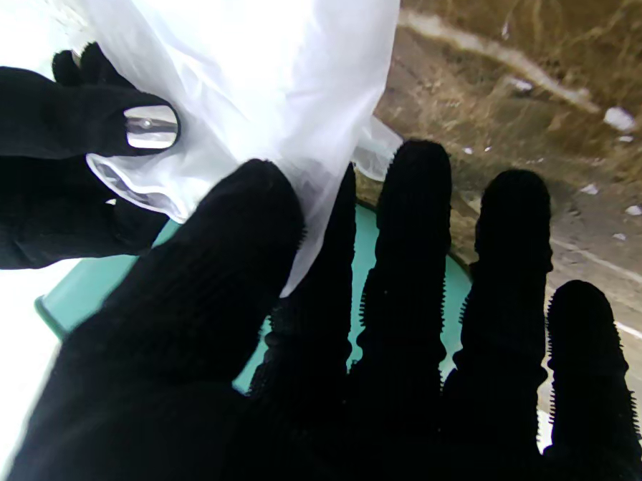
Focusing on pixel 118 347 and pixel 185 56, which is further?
pixel 185 56

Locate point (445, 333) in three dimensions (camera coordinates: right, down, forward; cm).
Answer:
(6.5, 4.8, 19.7)

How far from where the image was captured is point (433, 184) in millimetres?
103

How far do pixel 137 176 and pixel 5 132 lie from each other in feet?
0.138

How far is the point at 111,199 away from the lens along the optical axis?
0.574 feet

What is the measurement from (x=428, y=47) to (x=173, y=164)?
0.321 feet

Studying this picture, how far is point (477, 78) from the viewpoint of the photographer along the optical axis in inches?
4.00

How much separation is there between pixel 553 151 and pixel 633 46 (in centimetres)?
3.7

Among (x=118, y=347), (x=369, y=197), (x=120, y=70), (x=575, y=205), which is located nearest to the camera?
(x=118, y=347)

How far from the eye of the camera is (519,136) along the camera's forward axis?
0.356 ft

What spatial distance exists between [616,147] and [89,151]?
155 mm

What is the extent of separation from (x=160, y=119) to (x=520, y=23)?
117mm

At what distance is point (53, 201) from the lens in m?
0.161

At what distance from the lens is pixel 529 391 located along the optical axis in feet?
0.317

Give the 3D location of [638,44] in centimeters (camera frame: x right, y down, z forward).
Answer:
(6.1, -3.8, 6.9)

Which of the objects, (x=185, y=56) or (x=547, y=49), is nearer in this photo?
(x=547, y=49)

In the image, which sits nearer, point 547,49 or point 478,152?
point 547,49

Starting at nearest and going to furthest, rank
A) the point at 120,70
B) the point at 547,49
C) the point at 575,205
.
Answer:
the point at 547,49
the point at 575,205
the point at 120,70

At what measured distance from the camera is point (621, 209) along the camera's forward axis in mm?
105

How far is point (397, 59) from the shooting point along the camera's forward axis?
0.114 m

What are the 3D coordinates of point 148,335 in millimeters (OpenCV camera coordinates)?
(-25, 14, 61)

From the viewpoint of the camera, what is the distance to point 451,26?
0.093m

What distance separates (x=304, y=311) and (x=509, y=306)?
0.188 ft
